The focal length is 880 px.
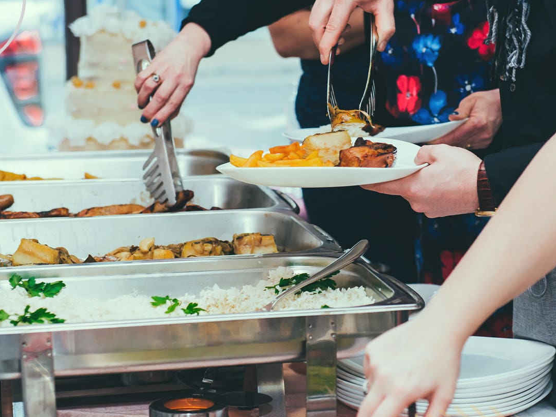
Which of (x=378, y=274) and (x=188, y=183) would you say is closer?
(x=378, y=274)

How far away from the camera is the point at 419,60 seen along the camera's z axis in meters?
2.01

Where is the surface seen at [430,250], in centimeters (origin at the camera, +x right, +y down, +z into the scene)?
(36, 10, 208)

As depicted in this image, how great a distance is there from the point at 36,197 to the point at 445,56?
1.02 m

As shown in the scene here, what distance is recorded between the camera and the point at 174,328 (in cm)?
105

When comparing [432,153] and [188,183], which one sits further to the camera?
[188,183]

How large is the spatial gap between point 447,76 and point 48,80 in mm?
2480

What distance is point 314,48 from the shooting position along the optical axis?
7.62ft

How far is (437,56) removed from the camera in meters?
1.97

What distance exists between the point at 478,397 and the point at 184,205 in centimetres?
90

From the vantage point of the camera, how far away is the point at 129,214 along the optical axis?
6.08ft

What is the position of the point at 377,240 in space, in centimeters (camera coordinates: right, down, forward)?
(26, 8, 229)

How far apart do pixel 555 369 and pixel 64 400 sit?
0.75m

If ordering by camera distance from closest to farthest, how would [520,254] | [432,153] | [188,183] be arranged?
[520,254] → [432,153] → [188,183]

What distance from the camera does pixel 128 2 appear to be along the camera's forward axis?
3.48 metres

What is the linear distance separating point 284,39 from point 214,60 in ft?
25.0

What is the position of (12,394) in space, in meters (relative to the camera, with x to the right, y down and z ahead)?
(-0.37, 0.26, 1.27)

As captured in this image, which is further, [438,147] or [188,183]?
[188,183]

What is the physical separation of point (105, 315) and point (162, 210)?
2.28ft

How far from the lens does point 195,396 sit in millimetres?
1174

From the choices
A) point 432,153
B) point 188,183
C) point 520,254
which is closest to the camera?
point 520,254

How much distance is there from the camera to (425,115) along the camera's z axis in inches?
78.5

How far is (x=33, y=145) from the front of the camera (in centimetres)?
380
